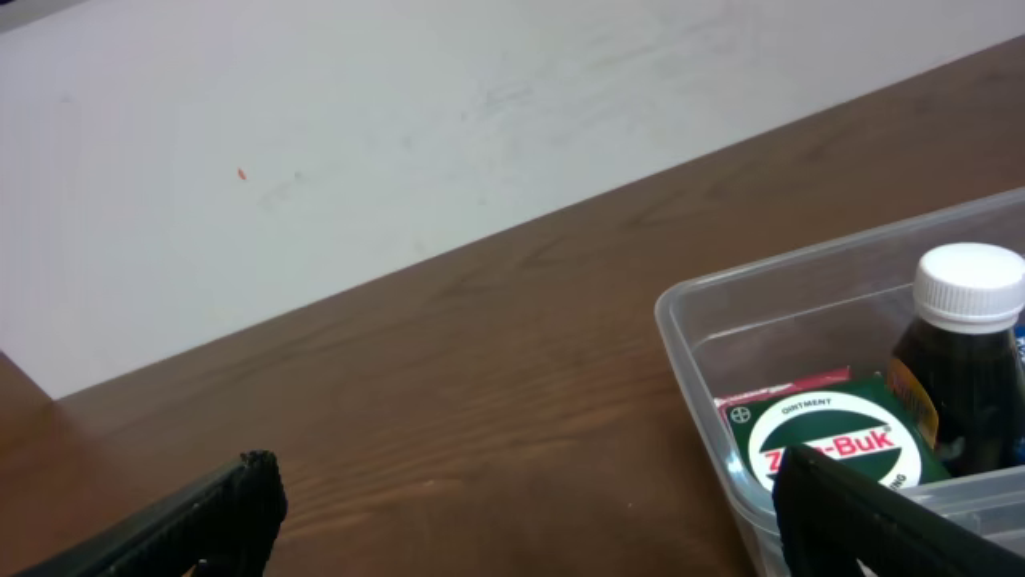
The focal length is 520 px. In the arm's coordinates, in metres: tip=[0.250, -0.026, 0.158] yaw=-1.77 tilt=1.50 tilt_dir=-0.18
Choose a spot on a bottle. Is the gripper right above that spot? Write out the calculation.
Bottle: pixel (961, 345)
Going straight down, the gripper lands: below the picture
Offset right in the picture ≈ 0.143 m
Offset up in the picture ≈ 0.083 m
Picture right, in the arm's axes = (cos(yaw), sin(yaw)) = (cos(-1.77), sin(-1.77)) = (-0.198, -0.980)
Picture up, in the arm's axes = (-sin(yaw), cos(yaw)) = (0.980, -0.198)
Move = offset right * picture right + offset up * picture up = 0.143 * (-0.198, -0.980) + 0.083 * (0.980, -0.198) = (0.053, -0.157) m
Target = tip + move = (0.250, -0.026) + (0.053, -0.157) = (0.303, -0.183) m
Distance to move = sqrt(0.053^2 + (-0.157)^2) = 0.166 m
Lined up (within 0.02 m)? 0.166 >= 0.02, so no
